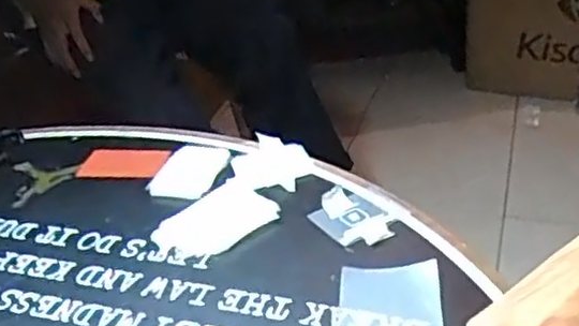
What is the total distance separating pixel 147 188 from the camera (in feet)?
2.34

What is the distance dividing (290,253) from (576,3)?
4.699ft

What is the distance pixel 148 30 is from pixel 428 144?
838 mm

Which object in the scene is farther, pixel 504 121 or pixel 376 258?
pixel 504 121

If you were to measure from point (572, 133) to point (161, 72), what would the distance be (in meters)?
1.05

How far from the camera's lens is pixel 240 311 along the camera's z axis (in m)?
0.56

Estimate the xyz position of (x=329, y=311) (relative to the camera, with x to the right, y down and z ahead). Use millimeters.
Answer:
(30, 111, 547)

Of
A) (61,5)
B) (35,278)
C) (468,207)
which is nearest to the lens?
(35,278)

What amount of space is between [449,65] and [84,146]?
150.5cm

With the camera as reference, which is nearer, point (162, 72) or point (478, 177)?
point (162, 72)

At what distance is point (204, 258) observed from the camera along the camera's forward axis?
614 millimetres

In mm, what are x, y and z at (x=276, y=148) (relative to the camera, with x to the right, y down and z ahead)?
(-14, -15, 751)

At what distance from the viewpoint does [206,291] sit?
58.4cm

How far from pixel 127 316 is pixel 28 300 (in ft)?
0.30

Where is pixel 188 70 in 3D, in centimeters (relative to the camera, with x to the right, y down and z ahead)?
(-20.5, -18.8, 148.9)

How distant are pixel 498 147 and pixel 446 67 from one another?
1.129ft

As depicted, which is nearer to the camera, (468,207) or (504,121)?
(468,207)

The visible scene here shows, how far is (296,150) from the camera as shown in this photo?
0.74 meters

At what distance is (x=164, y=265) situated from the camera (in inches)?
24.24

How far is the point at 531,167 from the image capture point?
68.80 inches

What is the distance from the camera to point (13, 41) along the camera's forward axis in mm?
1429

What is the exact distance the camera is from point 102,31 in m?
1.29

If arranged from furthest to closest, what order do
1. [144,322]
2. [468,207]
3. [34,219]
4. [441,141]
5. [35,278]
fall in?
[441,141] → [468,207] → [34,219] → [35,278] → [144,322]
